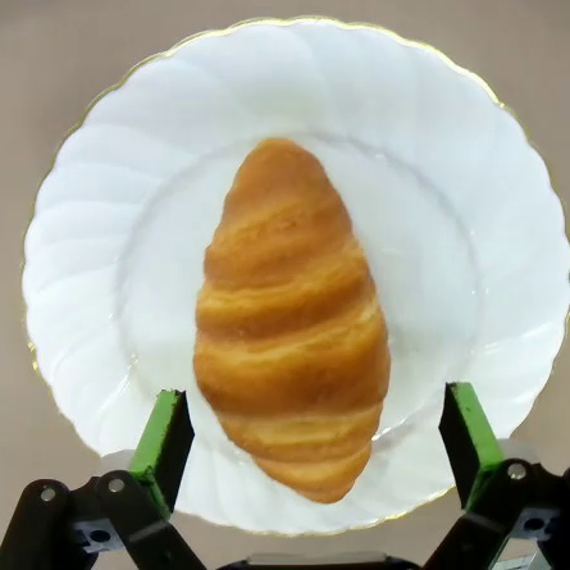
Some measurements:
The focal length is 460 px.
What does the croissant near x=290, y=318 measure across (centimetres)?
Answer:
6.4 cm
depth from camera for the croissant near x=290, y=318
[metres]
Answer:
0.138 m
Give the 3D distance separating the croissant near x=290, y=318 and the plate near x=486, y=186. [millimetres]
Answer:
85 mm
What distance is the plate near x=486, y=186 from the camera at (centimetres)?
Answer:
15.5 cm
